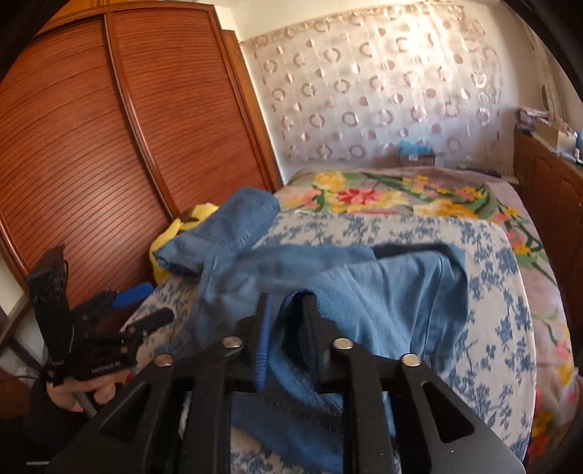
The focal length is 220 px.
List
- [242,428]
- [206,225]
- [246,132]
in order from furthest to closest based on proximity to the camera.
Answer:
[246,132] > [206,225] > [242,428]

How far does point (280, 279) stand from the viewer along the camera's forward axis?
0.308 metres

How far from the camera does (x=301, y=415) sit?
0.542ft

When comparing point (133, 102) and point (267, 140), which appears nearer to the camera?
point (133, 102)

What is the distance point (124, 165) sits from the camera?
70.0 cm

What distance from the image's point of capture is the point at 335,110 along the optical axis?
174.7 cm

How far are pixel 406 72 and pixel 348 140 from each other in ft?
2.873

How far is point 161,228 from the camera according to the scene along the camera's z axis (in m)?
0.883

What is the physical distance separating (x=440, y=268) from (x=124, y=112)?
3.609 ft

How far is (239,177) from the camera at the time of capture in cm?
122.9

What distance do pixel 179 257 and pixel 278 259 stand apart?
0.218 metres

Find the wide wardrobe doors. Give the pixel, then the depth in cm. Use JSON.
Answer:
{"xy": [109, 146], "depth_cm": 62.4}

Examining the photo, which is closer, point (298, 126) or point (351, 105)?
point (351, 105)

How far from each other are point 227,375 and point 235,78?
1.459 meters

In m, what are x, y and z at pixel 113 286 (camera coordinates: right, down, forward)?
(-0.691, 0.180, 0.695)

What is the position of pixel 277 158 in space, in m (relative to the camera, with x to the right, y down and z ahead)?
(-0.095, -0.917, 2.372)

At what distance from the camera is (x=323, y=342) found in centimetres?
8.2

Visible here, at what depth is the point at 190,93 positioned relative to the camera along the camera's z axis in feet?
2.810
